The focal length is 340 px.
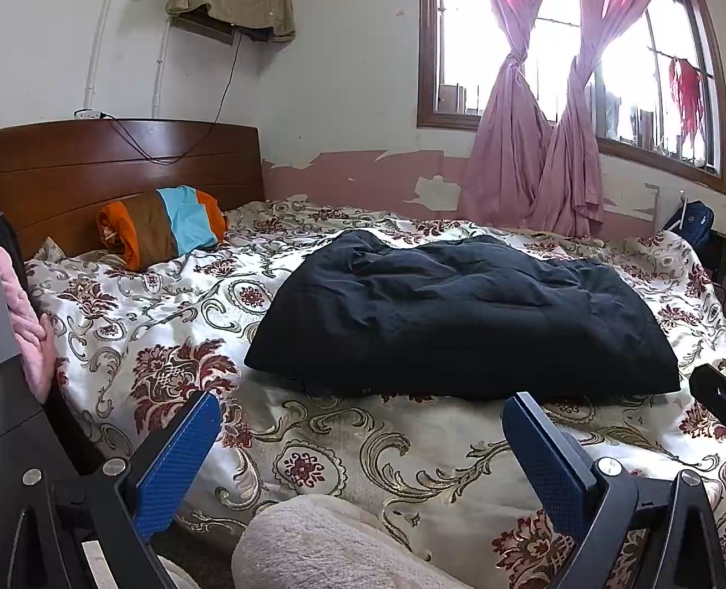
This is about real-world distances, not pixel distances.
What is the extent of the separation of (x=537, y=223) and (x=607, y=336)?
123.2cm

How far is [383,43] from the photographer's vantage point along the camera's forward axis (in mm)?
1389

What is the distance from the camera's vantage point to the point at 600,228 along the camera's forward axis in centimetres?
129.8

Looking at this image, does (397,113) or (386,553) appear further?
(397,113)

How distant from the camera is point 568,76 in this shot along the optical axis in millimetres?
1162

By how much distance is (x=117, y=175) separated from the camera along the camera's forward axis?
92.9 cm

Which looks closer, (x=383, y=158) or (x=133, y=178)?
(x=133, y=178)

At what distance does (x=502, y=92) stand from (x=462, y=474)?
1.572 meters

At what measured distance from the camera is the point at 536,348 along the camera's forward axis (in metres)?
0.314

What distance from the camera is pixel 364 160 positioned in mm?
1623

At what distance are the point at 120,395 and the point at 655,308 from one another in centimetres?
122.4

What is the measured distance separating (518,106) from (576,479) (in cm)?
161.7

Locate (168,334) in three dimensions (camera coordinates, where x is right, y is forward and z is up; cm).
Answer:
(-26.8, 41.4, -5.5)

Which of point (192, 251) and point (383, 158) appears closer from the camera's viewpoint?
point (192, 251)

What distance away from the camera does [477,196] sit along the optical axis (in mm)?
1460

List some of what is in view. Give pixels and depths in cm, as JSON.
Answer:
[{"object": "wooden headboard", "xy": [116, 160], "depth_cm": 91.0}, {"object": "dark navy garment", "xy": [460, 309], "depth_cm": 34.8}]

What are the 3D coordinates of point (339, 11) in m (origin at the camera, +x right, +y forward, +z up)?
(-0.124, 1.381, 1.544)

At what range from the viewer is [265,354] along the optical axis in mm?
376
